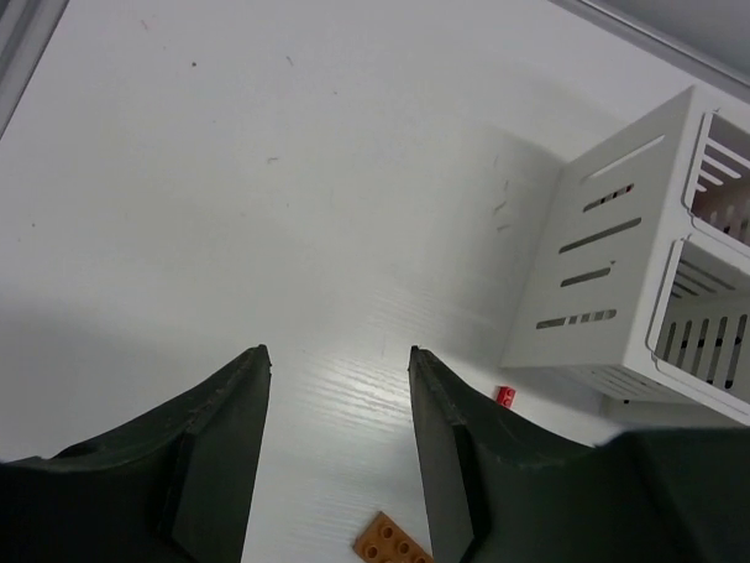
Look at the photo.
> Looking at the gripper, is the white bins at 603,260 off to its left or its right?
right
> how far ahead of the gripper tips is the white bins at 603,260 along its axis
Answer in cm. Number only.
13.4
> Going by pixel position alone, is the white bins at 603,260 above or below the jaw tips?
above
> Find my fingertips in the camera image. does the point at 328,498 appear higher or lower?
lower
